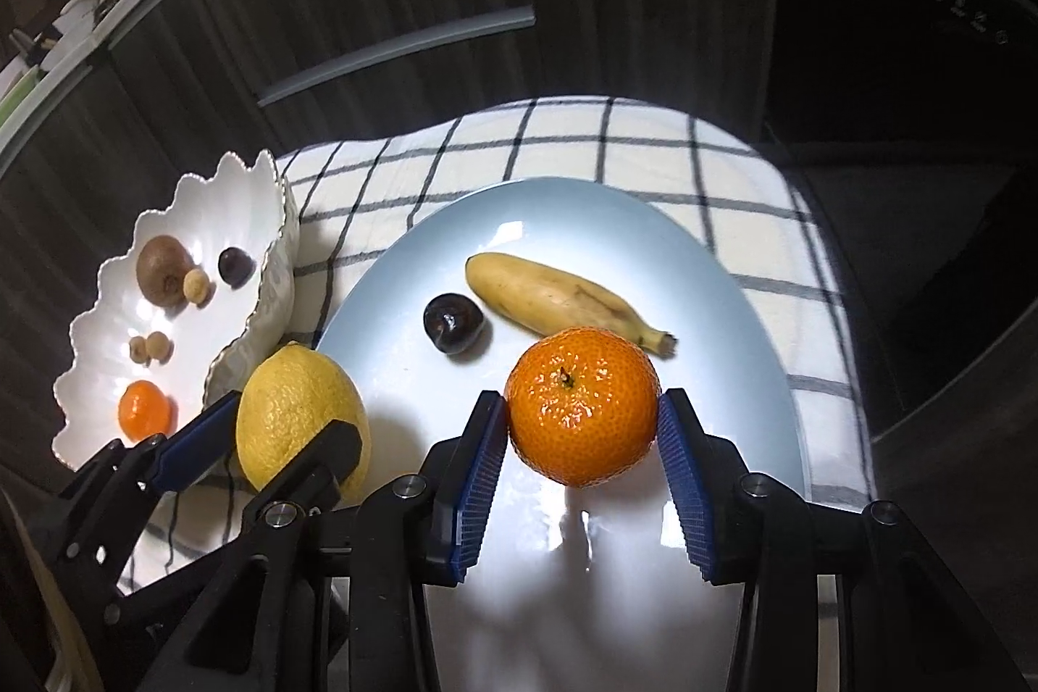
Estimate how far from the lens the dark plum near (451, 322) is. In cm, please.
20.0

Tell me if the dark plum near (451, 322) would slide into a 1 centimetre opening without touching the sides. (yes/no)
no

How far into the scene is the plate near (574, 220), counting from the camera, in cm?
24.0

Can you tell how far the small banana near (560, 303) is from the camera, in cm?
19.2

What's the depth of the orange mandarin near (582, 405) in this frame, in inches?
4.4

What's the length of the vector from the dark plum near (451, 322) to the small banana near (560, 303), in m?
0.052

